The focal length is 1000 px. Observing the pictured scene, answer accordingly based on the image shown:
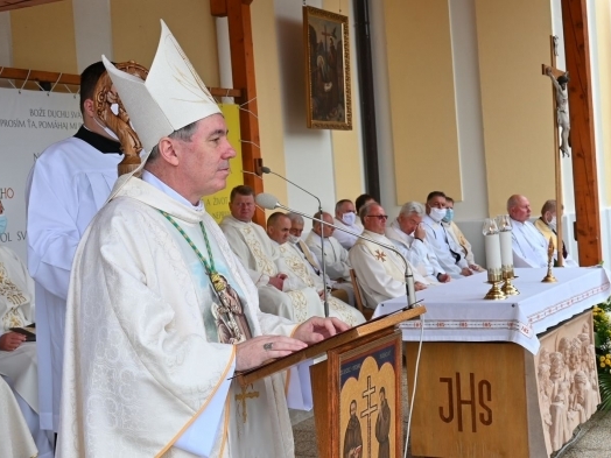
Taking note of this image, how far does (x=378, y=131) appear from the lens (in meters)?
13.1

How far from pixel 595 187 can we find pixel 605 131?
789 centimetres

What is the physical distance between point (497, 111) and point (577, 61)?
19.7ft

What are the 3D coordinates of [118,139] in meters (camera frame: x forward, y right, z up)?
(3.48, -0.65, 0.31)

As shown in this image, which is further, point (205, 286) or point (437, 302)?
point (437, 302)

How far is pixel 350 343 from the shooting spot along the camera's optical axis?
2.77 metres

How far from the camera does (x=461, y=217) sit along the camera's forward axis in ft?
42.1

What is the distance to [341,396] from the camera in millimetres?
2782

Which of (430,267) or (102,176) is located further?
(430,267)

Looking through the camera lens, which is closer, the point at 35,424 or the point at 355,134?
the point at 35,424

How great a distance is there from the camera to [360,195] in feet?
39.0

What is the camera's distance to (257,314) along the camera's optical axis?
9.61 ft

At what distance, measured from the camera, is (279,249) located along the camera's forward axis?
28.9ft

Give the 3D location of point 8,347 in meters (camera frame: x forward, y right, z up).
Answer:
(5.58, -1.66, -0.66)

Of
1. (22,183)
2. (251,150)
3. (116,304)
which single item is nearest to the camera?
(116,304)

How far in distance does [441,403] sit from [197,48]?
509 centimetres

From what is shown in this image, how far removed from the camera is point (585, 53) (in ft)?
21.8

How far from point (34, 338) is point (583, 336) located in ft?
10.8

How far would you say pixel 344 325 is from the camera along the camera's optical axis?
8.81 ft

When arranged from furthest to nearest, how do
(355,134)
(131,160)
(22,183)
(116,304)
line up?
(355,134), (22,183), (131,160), (116,304)

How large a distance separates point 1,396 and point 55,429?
170 centimetres

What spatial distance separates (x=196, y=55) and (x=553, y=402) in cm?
521

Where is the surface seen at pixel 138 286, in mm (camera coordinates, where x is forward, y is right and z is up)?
(2457, -411, -141)
